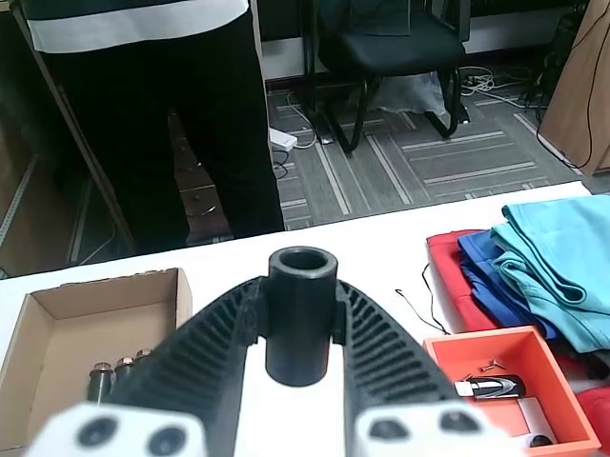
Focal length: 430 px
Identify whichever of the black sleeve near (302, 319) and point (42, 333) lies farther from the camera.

point (42, 333)

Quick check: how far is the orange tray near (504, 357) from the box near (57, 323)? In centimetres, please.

44.9 cm

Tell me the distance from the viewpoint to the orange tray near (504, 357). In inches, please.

15.7 in

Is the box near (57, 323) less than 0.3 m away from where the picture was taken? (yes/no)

no

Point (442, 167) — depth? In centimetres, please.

161.1 cm

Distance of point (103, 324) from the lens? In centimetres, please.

45.0 cm

